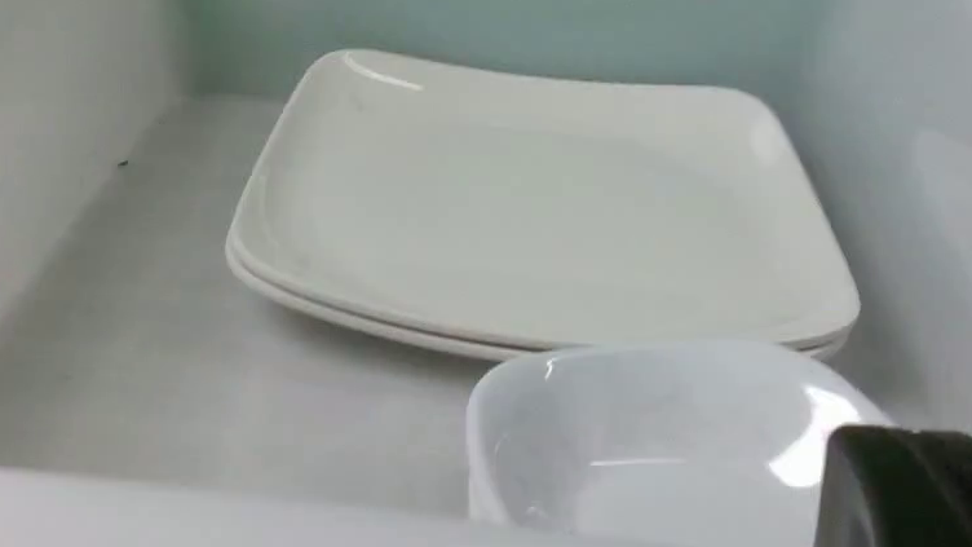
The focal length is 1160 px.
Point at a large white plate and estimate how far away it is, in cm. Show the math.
Pixel: (506, 210)
Edge pixels: (251, 178), (833, 241)
Size in pixels = √((833 - 251)² + (241 - 178)²) = 585 px
Real size ≈ 23.8 cm
Depth = focal length · real size / size in pixels = 1160 · 23.8 / 585 = 47.2 cm
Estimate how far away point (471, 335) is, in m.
0.396
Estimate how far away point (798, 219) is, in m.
0.496
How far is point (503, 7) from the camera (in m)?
0.598
